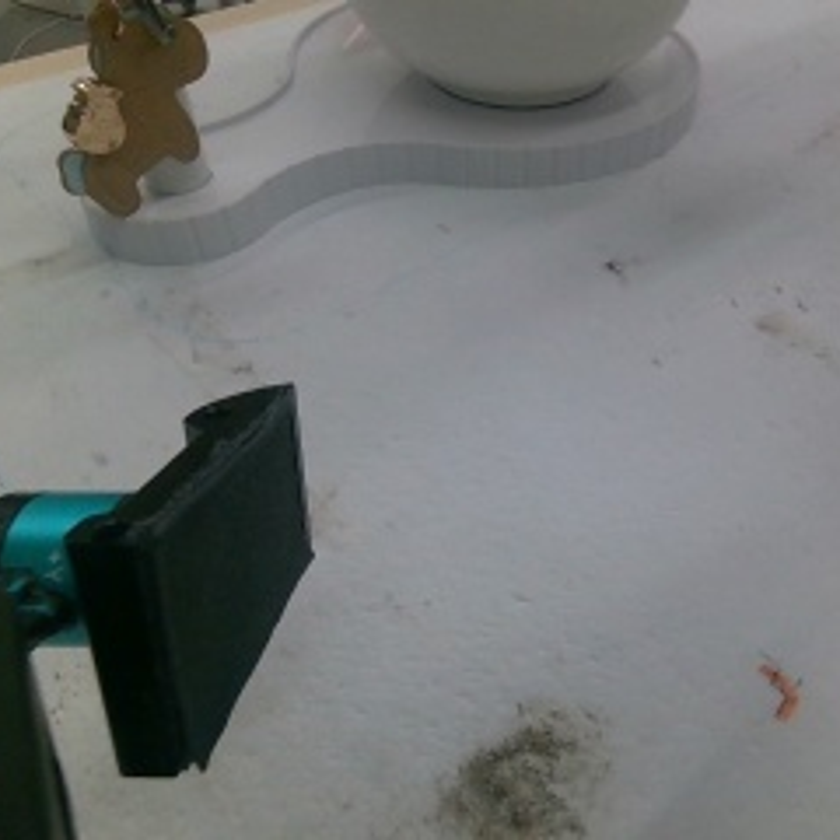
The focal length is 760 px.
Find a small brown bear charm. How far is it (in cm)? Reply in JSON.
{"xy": [131, 127], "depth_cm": 21.0}
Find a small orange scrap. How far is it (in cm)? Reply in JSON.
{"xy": [778, 680], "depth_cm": 15.1}
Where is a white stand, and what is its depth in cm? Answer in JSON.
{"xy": [362, 131], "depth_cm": 26.8}
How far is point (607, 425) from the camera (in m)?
0.20
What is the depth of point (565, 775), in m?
0.14
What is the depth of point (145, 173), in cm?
22.2
